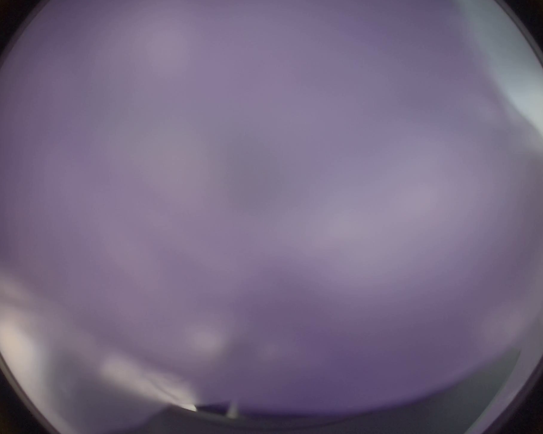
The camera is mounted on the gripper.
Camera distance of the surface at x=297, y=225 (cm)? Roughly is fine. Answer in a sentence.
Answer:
I'd say 9cm.
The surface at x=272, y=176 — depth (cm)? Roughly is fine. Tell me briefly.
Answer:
Close to 9cm.
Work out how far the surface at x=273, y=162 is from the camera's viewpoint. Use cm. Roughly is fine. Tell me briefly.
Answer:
Close to 9cm.
